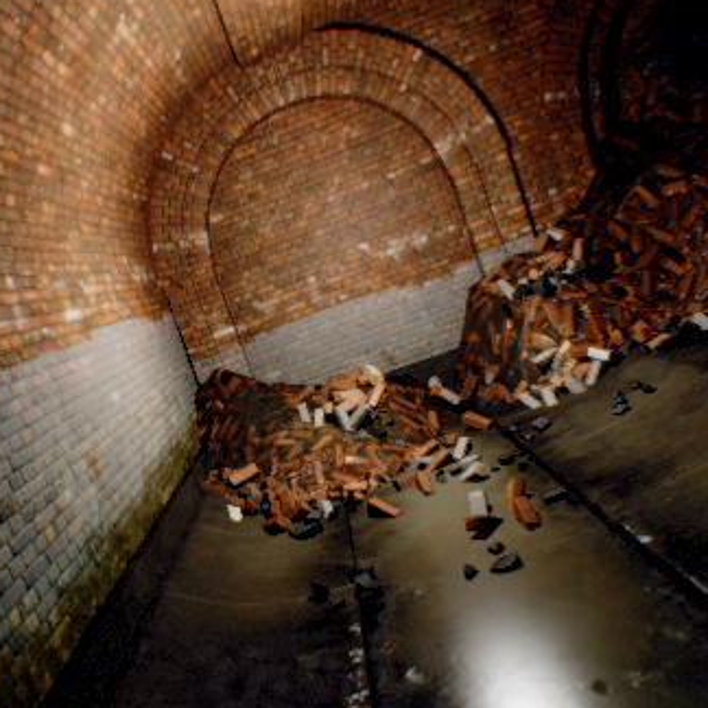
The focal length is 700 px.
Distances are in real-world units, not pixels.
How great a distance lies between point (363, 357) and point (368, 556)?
4216 mm

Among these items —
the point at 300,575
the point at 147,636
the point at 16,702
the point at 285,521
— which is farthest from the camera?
the point at 285,521

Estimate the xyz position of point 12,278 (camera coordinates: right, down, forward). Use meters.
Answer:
(-2.22, -0.49, 4.25)

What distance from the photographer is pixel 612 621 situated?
377 cm

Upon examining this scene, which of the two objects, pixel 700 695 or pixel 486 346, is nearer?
pixel 700 695

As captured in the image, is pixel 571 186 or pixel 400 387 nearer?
pixel 400 387

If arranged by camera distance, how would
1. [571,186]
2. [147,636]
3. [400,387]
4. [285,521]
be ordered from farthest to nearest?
[571,186] > [400,387] > [285,521] > [147,636]

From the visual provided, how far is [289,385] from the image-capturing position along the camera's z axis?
30.1ft

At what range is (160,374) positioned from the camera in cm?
725

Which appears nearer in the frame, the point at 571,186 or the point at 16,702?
the point at 16,702

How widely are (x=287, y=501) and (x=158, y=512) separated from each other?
131cm

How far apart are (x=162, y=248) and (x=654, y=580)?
6554 millimetres

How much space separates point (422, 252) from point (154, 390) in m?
4.10

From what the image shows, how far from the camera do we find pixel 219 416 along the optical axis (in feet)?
26.8

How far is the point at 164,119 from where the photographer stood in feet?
25.8

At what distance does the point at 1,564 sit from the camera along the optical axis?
318 centimetres

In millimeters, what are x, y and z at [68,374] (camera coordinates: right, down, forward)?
(-2054, 150, 4758)

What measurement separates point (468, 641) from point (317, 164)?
6.55m

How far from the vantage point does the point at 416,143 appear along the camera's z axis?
9.07m

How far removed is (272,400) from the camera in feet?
26.9

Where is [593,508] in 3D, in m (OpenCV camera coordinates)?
(1.55, 1.03, 4.93)

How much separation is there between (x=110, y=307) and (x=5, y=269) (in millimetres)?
2022

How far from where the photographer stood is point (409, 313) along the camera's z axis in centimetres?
933
